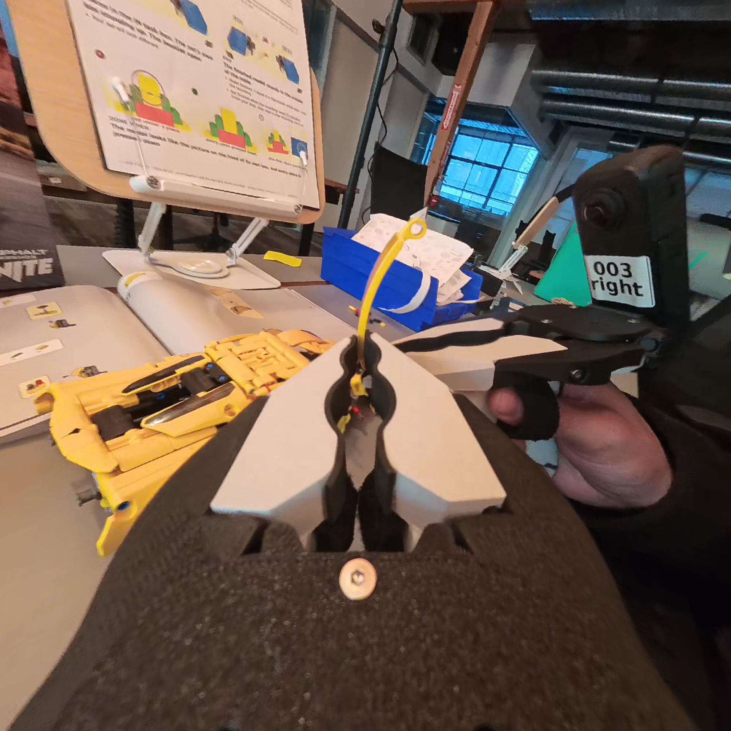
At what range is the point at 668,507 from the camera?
19.5 centimetres

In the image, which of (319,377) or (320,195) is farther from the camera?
(320,195)

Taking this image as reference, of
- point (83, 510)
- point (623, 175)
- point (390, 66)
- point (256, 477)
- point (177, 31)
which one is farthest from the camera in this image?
point (390, 66)

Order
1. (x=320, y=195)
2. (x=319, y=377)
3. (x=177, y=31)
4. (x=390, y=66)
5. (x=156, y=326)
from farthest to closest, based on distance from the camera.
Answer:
(x=390, y=66)
(x=320, y=195)
(x=177, y=31)
(x=156, y=326)
(x=319, y=377)

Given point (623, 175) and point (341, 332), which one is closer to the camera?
point (623, 175)

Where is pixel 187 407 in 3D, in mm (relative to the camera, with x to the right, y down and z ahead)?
(-105, 25, 181)

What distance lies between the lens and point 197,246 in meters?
2.42

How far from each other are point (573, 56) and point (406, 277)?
20.406 feet

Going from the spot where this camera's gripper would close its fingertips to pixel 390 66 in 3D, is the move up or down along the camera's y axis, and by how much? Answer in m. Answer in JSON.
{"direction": "up", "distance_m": 4.166}

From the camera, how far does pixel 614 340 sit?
0.15 m

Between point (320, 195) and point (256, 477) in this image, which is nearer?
point (256, 477)

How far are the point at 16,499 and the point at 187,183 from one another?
33.5 cm

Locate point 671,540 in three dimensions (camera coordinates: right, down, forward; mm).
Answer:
(199, 113, 199)

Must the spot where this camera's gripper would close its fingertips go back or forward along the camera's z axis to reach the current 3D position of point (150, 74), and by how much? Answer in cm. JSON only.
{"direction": "forward", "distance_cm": 17.4}

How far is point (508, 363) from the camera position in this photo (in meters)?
0.14

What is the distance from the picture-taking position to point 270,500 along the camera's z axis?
65mm

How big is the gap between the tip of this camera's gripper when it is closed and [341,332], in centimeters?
31.3

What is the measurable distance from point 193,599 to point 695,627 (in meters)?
0.31

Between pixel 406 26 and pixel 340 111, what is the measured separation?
136.4 cm

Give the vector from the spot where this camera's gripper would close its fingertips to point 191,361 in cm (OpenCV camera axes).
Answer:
(-12.0, 1.2, 5.9)

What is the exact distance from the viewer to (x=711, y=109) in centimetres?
372.9

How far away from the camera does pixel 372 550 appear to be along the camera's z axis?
0.20 m

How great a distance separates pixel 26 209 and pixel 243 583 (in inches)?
17.72

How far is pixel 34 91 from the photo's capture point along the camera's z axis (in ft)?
0.89

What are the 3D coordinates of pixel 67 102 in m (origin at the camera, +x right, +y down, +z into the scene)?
(-0.278, -0.245, 0.286)

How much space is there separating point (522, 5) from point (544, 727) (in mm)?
5340

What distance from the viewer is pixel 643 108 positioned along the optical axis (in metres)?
4.29
